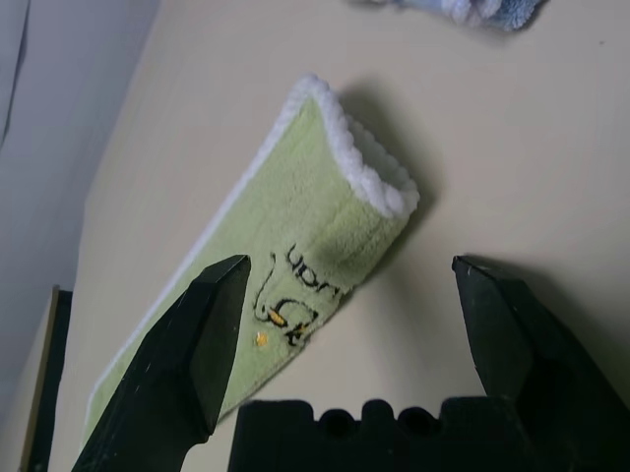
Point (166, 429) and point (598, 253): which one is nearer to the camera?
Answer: point (166, 429)
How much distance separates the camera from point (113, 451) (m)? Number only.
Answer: 0.063
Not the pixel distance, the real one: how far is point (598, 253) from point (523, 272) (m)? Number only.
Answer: 0.020
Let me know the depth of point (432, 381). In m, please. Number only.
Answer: 0.132
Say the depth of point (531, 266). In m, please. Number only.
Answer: 0.113
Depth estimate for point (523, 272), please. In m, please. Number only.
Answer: 0.115
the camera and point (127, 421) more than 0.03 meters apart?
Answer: yes
